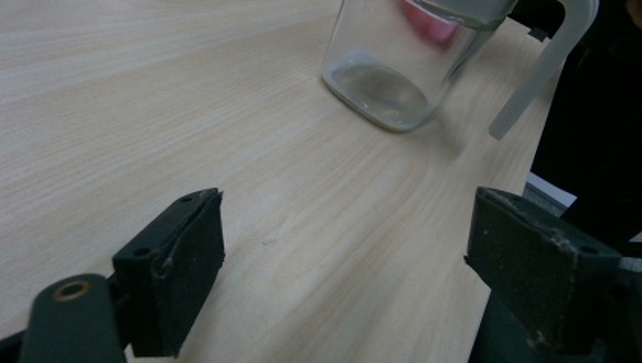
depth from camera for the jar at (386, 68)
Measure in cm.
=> About 17.2 cm
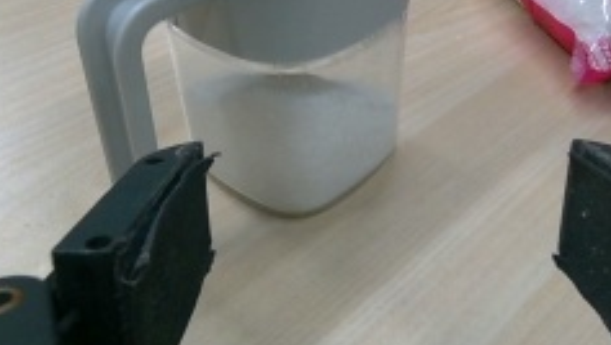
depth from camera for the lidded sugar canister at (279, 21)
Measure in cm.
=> About 15.3 cm
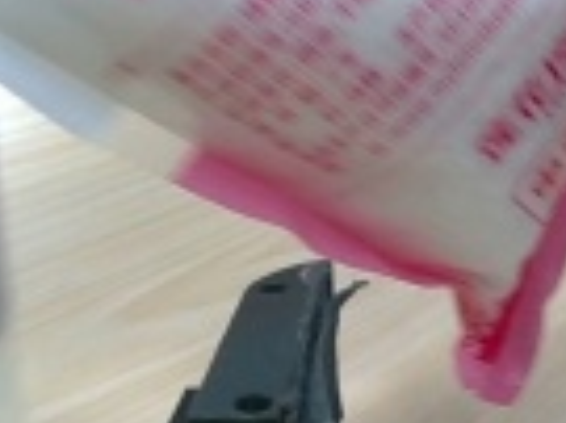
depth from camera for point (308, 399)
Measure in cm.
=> About 8.2 cm
